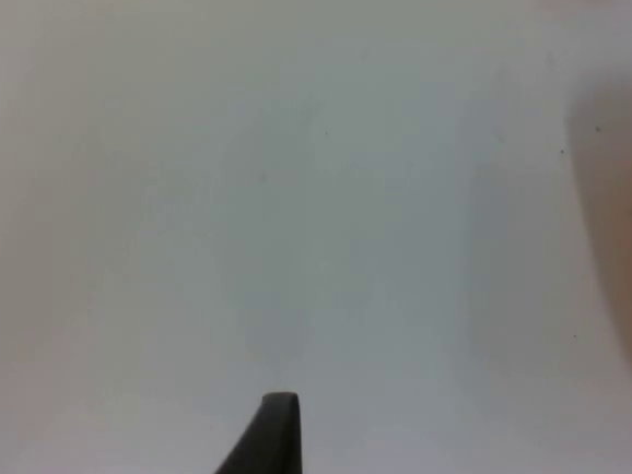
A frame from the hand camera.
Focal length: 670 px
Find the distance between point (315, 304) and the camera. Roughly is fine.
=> About 0.38 m
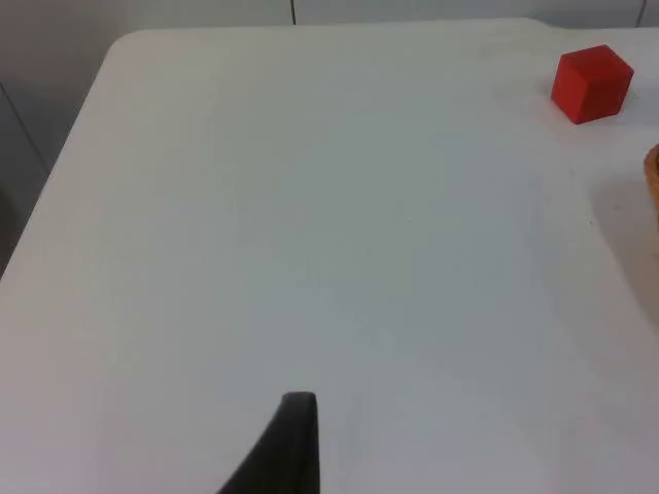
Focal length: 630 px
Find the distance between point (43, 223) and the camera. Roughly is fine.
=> About 0.56 m
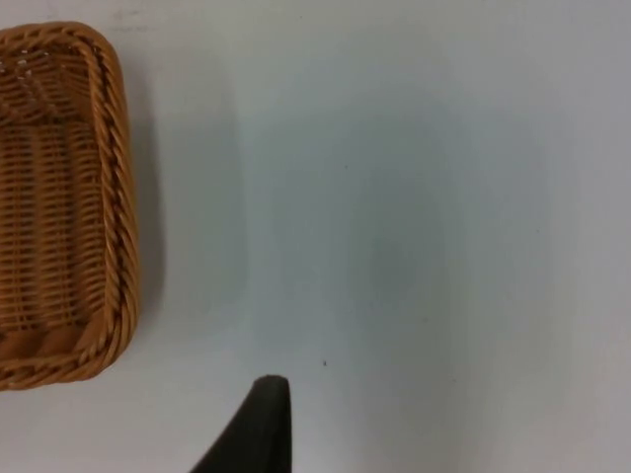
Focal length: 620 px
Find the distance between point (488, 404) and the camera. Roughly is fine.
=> About 0.34 m
